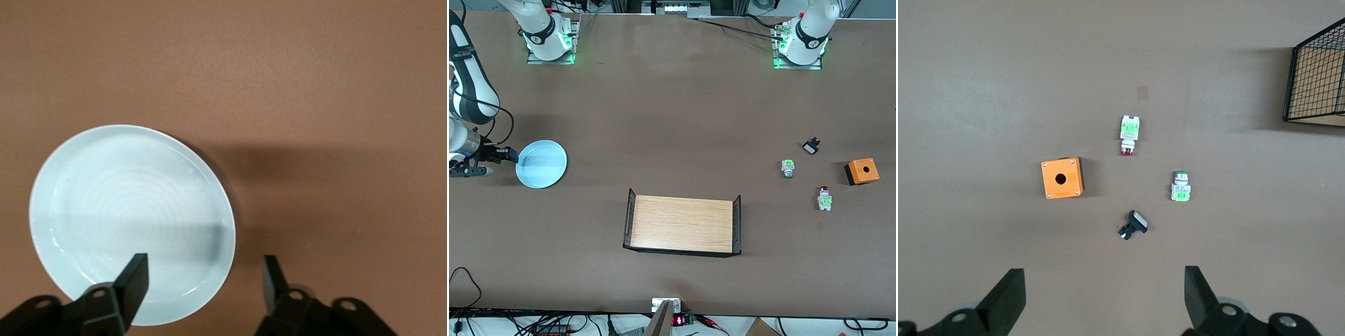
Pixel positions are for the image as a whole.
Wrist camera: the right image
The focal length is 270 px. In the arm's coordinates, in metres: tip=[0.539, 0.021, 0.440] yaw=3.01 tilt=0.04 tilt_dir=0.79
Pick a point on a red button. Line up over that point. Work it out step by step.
Red button: at (1129, 132)
Where the gripper would land: (1124, 174)
Offset right in the picture ≈ 0.011 m
Offset up in the picture ≈ 0.091 m
Picture right, in the arm's axes = (cos(yaw), sin(yaw)) = (cos(3.01), sin(3.01)) = (-0.991, 0.131)
Picture up, in the arm's axes = (-sin(yaw), cos(yaw)) = (-0.131, -0.991)
Move = offset right × picture right + offset up × picture up = 0.011 × (-0.991, 0.131) + 0.091 × (-0.131, -0.991) = (-0.023, -0.089) m
New position = tip + move = (0.539, 0.021) + (-0.023, -0.089) = (0.516, -0.068) m
Length of the move = √((-0.023)² + (-0.089)²) = 0.092 m
Lined up before the move (within 0.02 m)? 0.092 ≥ 0.02, so no
